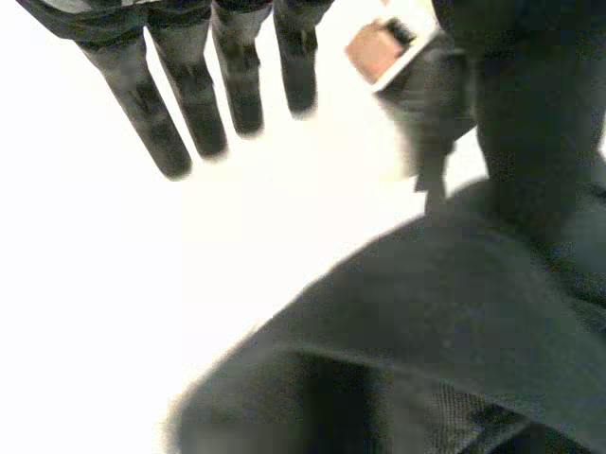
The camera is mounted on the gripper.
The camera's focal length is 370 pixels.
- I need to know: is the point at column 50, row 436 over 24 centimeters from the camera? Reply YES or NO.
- YES
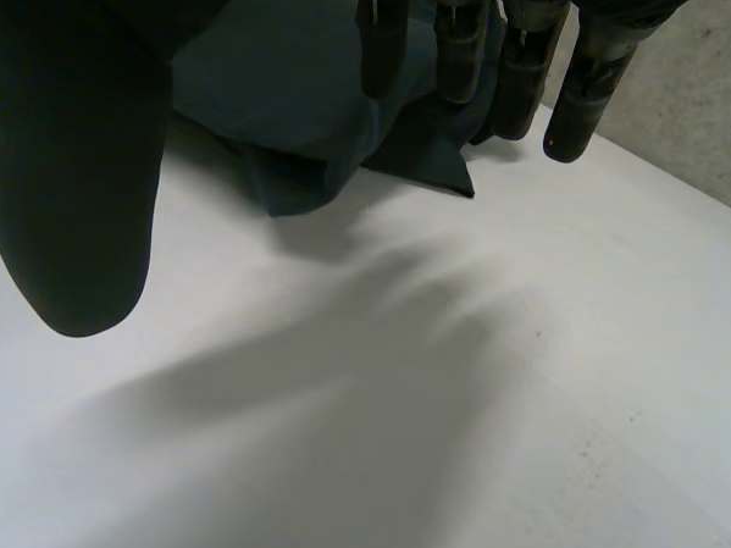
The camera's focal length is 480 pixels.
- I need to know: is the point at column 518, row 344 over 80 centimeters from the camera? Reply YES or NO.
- NO
